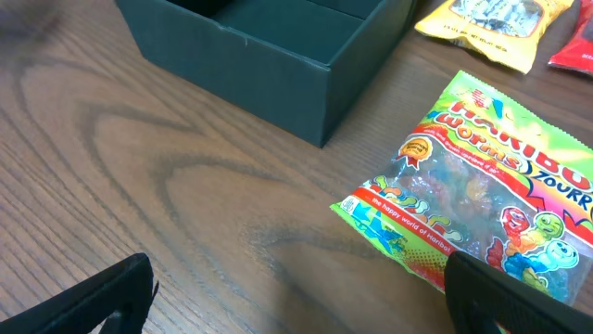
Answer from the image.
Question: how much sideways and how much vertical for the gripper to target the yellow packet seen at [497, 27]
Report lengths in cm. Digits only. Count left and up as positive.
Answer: (-19.4, +7.3)

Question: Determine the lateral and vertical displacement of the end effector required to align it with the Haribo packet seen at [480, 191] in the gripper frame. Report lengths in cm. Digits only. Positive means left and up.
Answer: (-12.5, -2.8)

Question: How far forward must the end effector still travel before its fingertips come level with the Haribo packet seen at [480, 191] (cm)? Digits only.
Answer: 10.4

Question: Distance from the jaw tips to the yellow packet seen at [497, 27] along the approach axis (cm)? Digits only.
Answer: 24.6

